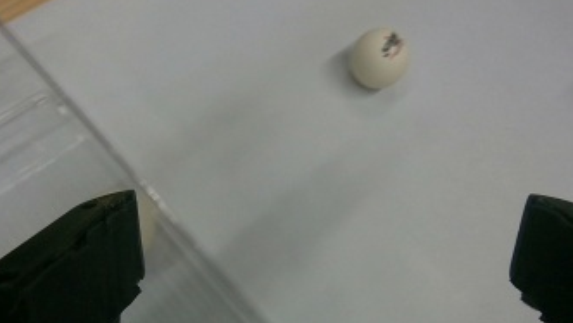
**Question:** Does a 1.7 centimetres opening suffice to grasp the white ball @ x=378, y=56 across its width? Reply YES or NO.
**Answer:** NO

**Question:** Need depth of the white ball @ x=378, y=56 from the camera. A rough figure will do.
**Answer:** Roughly 0.24 metres

